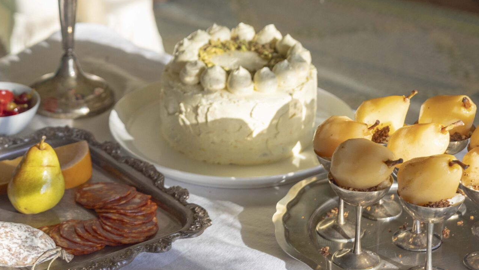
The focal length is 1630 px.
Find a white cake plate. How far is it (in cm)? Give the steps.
Location: (186, 170)
Edges: (111, 133), (319, 164)
Size in pixels = √((319 − 111)² + (164 − 133)²) = 210 px
Actual size ≈ 27.1 cm
Depth = focal length × actual size ÷ size in pixels = 1630 × 27.1 ÷ 210 = 210.3 cm
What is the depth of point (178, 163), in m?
2.07
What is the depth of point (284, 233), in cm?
190.8
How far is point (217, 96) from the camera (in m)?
2.02
